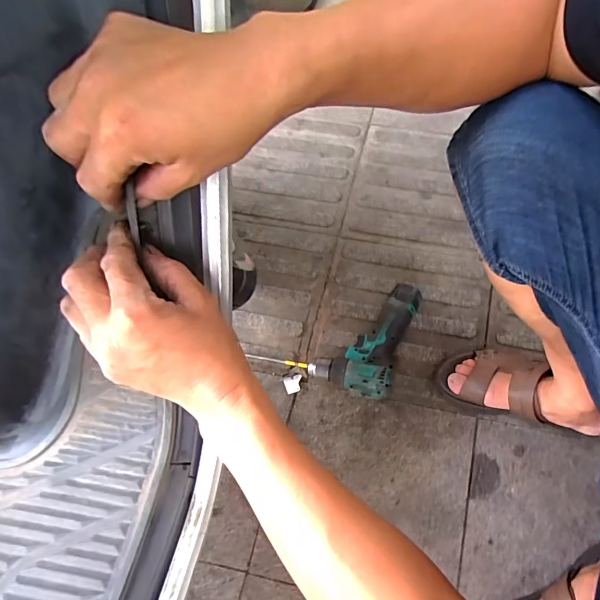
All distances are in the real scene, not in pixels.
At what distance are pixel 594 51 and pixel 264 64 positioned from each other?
21.4 cm

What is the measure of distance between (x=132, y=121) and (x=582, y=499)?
2.281 feet

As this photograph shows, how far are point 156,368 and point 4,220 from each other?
14.0 centimetres

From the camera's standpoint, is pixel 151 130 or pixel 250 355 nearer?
pixel 151 130

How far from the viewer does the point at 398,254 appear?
78.1cm

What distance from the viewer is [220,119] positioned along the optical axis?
0.835ft

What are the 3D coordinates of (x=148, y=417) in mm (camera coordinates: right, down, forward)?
(-132, 109, 380)

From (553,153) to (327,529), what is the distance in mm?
314

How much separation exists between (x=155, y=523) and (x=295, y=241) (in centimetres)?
57.3

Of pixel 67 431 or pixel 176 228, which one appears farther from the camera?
pixel 67 431

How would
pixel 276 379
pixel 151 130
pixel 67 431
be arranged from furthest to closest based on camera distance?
pixel 276 379
pixel 67 431
pixel 151 130

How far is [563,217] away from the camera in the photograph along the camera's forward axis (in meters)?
0.31

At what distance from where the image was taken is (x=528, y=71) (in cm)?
31.2

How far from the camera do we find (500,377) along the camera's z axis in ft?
1.90

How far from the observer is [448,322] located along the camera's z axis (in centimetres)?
69.9

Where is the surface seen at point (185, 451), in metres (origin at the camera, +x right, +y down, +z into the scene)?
(-0.102, 0.143, 0.381)

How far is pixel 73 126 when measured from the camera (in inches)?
10.49

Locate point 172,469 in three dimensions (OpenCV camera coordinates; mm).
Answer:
(-112, 155, 370)

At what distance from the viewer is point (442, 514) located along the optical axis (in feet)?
1.82

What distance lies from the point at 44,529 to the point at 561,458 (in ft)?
2.15

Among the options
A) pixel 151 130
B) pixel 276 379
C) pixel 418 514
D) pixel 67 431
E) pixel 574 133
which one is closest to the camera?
pixel 151 130

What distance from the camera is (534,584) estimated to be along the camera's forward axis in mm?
484

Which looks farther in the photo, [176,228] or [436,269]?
[436,269]
